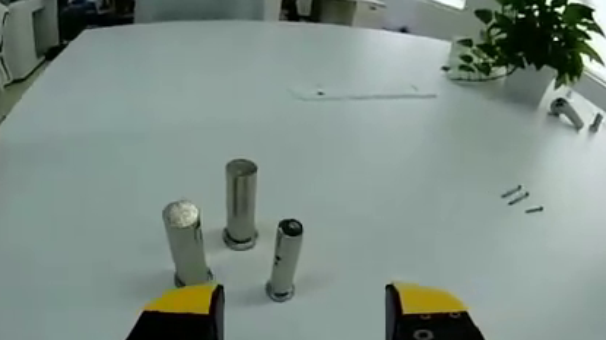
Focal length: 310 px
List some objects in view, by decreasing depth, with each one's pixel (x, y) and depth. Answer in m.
silver metal cylinder: [240, 232], 0.207 m
silver metal cylinder: [289, 234], 0.150 m
silver metal cylinder: [181, 218], 0.146 m

